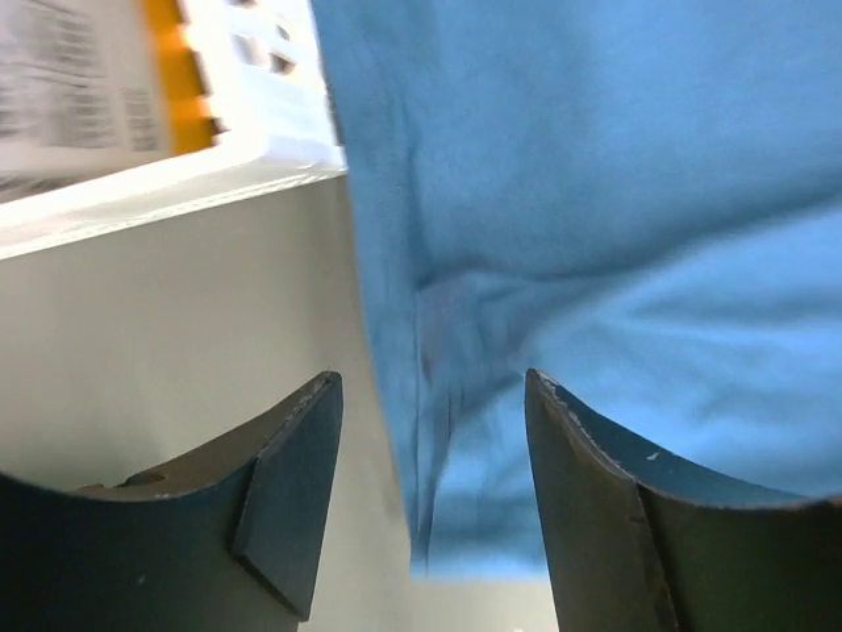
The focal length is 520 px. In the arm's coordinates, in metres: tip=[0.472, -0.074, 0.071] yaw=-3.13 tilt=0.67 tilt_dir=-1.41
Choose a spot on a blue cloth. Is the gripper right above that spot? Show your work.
Blue cloth: pixel (597, 183)
Where the gripper would land: (449, 335)
Error right in the image ≈ 0.053 m
Error up in the image ≈ 0.057 m
Image right, in the arm's axes = (cos(yaw), sin(yaw)) = (cos(-3.13), sin(-3.13)) = (-1.000, -0.012)
Image up, in the arm's axes = (-sin(yaw), cos(yaw)) = (0.012, -1.000)
Move = error right * image right + error up * image up = 0.053 * (-1.000, -0.012) + 0.057 * (0.012, -1.000) = (-0.052, -0.058) m
Target = tip + move = (0.472, -0.074) + (-0.052, -0.058) = (0.420, -0.132) m
Length of the move = sqrt((-0.052)^2 + (-0.058)^2) = 0.078 m
Lined up (within 0.02 m)? 0.078 >= 0.02, so no
